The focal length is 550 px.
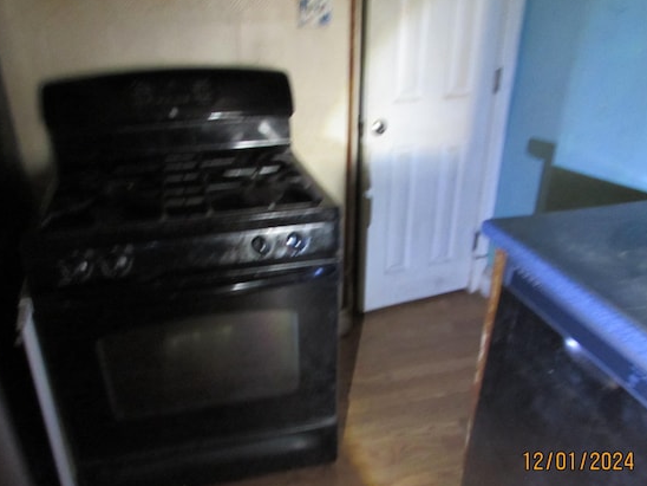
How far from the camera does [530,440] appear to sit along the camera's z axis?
111 centimetres

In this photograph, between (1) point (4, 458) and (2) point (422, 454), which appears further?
(2) point (422, 454)

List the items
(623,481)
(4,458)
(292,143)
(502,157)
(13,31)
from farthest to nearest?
(502,157), (292,143), (13,31), (4,458), (623,481)

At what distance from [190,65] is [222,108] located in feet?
0.64

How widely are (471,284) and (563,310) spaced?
5.41 ft

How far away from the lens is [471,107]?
7.27 feet

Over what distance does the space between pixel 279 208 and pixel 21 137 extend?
3.27ft

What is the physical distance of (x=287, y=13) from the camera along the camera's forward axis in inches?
70.9

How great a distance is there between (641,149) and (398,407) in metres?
1.08

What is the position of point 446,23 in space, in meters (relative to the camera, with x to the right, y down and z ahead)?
(0.45, -0.80, 2.03)

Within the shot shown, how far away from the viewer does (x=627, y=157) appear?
1.54 meters

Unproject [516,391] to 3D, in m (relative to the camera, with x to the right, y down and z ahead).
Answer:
(0.40, 0.31, 1.14)

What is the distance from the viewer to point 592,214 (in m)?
1.18

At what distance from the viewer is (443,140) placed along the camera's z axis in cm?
223

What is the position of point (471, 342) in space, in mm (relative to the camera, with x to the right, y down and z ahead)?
(606, 407, 2250)

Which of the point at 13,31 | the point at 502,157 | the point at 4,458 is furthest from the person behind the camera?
the point at 502,157

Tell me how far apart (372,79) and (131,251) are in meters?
1.18

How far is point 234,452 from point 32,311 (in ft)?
2.21

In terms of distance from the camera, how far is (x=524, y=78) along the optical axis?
2.15m

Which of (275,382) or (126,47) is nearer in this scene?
(275,382)

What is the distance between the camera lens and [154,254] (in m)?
1.22

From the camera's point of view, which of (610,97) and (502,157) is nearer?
(610,97)

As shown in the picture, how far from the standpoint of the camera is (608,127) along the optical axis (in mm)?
1636
